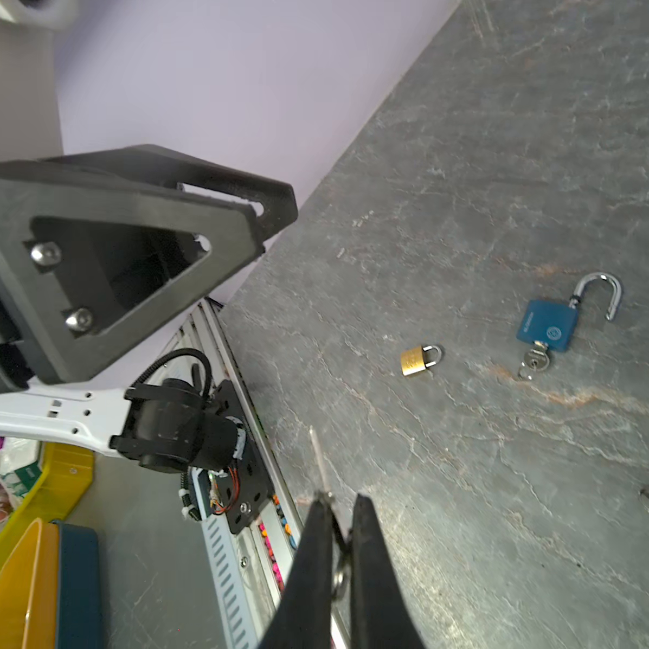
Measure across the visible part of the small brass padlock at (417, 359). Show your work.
Real size: about 4.3 cm
Opposite edges: (401, 365), (442, 351)
Apparent size = sqrt((442 - 401)^2 + (365 - 351)^2) = 43 px
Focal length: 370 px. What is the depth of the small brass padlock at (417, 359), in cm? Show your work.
Distance = focal length * real size / apparent size = 370 * 4.3 / 43 = 37.0 cm
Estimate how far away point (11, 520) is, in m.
0.623
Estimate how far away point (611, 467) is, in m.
0.255
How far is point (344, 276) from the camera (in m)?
0.504
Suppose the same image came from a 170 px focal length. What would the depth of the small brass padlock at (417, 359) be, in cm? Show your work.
Distance = focal length * real size / apparent size = 170 * 4.3 / 43 = 17.0 cm
